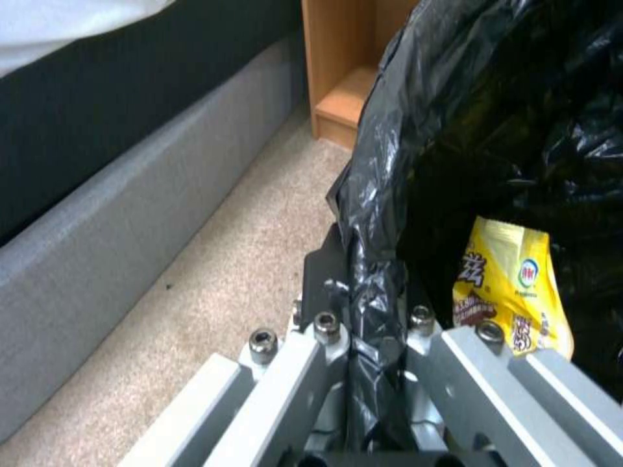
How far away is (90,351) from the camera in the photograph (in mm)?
510

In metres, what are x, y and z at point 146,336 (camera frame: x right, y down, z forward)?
(-0.274, 0.125, 0.527)

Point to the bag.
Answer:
[369,259]

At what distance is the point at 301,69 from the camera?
31.56 inches

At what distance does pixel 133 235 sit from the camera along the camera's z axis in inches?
19.93

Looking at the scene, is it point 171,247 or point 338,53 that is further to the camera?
point 338,53

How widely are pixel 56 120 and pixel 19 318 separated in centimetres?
19.6

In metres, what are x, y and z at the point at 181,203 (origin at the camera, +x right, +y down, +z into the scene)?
(-0.237, -0.046, 0.579)

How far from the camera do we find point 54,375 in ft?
1.54

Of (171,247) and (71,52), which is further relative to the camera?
(171,247)

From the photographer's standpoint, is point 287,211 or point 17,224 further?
point 287,211

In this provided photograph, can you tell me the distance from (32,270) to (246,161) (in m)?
0.42

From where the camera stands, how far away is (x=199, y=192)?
24.06 inches

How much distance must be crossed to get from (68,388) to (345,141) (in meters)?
0.63

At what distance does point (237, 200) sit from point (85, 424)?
1.289 ft

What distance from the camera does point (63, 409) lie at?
471mm

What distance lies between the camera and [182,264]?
1.983ft

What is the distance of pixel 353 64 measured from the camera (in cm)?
81.6
